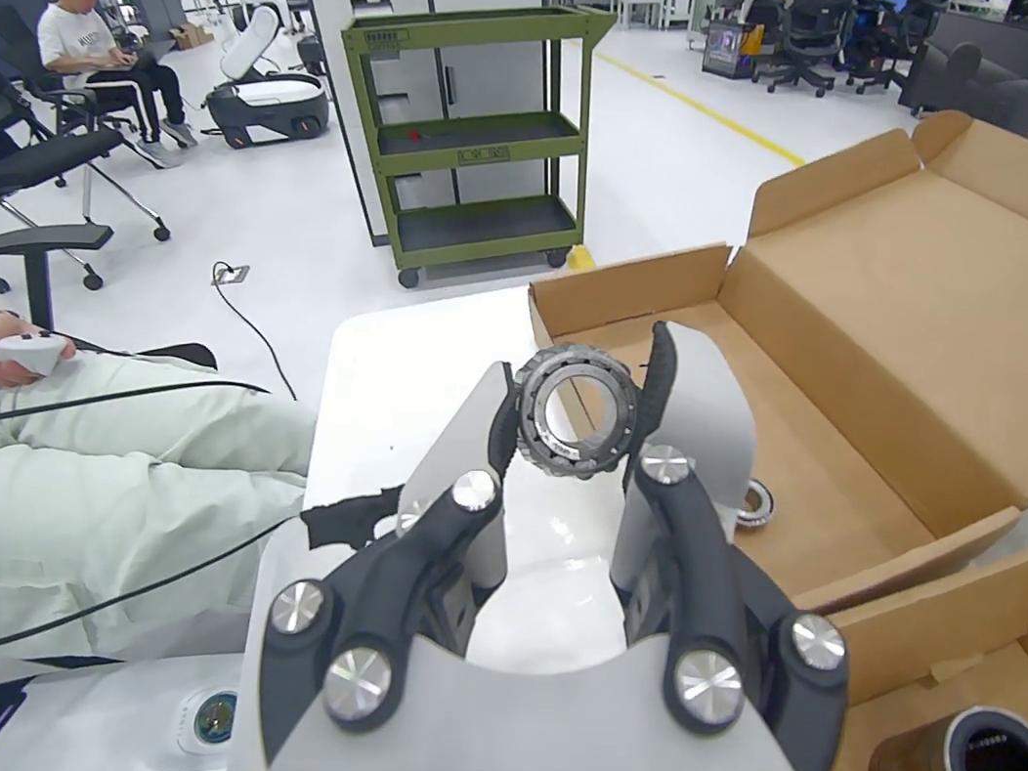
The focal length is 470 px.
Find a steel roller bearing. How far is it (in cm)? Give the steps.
Position in the image: (554, 366)
Edge pixels: (574, 344), (581, 478)
Span in pixels = sqrt((581 - 574)^2 + (478 - 344)^2) = 134 px
Physical span: about 3.4 cm
Depth = focal length * physical span / span in pixels = 470 * 3.4 / 134 = 11.9 cm
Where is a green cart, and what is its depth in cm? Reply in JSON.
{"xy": [472, 231], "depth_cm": 162.5}
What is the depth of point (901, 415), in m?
0.313
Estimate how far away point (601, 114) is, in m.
2.825
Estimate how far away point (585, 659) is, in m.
0.265
